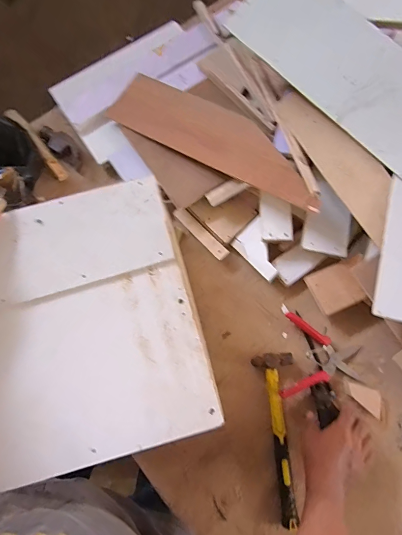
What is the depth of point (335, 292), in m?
0.687
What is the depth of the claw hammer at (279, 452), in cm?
64.6
